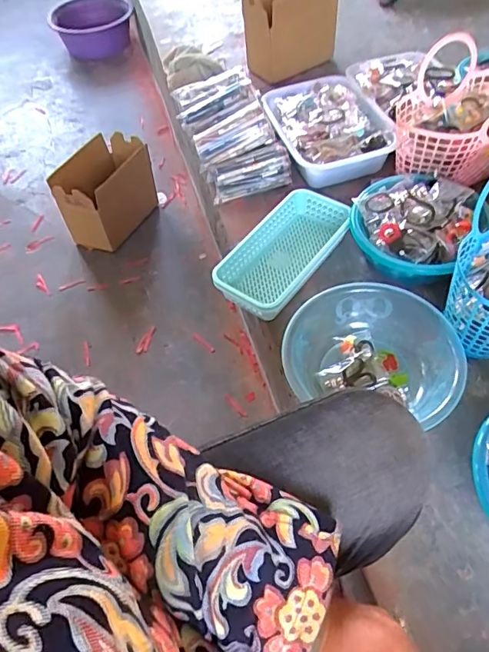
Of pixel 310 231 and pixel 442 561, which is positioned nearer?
pixel 442 561

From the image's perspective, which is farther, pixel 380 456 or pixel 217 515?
pixel 380 456

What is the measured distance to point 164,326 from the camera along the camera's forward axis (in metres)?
1.01

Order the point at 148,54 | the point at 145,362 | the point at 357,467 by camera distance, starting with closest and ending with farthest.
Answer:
1. the point at 357,467
2. the point at 145,362
3. the point at 148,54

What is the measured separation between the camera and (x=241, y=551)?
0.31 meters

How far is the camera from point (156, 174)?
130.9 centimetres

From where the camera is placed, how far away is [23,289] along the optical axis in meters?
1.12

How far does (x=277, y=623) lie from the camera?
302 millimetres

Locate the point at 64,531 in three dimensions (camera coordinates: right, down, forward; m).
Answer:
(-0.080, 0.092, 0.215)

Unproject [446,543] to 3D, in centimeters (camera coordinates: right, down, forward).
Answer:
(24.6, 26.5, 58.5)

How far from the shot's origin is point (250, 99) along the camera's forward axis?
942mm

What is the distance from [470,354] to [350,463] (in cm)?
39.6

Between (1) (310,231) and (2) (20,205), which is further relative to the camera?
(2) (20,205)

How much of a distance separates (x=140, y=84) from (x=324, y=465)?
1.48 meters

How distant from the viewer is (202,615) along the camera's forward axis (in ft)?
0.98

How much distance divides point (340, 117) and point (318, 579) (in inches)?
33.95

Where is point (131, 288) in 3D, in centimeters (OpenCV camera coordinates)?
(-25.3, -8.4, 107.9)

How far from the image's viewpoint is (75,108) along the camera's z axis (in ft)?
4.88

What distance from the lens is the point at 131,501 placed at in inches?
12.03

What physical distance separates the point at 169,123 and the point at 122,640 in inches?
53.75

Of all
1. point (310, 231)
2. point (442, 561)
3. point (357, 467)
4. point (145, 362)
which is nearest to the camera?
point (357, 467)

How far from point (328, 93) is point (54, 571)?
1012 millimetres

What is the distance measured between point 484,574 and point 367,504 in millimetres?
301
